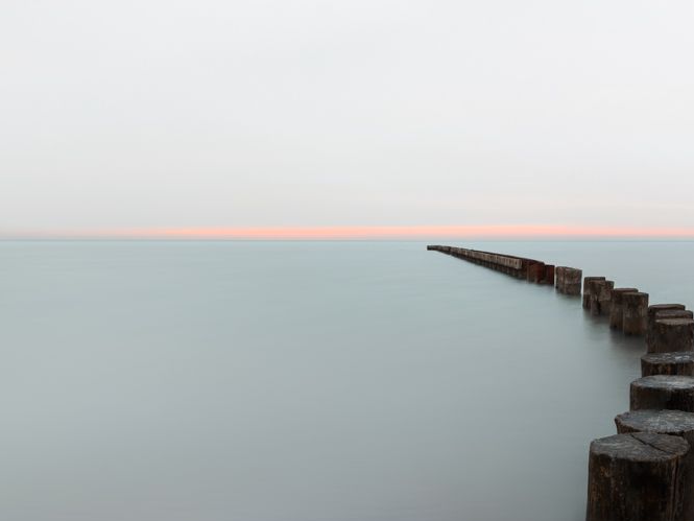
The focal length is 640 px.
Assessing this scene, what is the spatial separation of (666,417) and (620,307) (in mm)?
7287

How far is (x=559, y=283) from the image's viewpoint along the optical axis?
17.7 m

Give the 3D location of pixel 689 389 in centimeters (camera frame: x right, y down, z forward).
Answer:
(189, 72, 325)

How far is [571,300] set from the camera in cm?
1597

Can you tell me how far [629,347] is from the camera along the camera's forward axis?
8551 millimetres

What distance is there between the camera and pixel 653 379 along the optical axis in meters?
3.45

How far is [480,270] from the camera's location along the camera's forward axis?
31.9 m

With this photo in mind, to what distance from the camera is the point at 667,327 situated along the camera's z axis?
18.2 ft

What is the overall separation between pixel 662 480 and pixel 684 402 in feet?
3.83

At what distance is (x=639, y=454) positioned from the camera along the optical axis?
2.32 metres

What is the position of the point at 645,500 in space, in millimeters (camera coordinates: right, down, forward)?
(1142, 924, 2292)

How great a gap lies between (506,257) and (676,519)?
2832 centimetres

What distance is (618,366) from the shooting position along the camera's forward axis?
24.7ft

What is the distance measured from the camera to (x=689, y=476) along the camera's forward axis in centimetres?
267

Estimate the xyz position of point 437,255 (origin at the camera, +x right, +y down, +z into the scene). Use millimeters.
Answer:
(8950, -395, 60073)
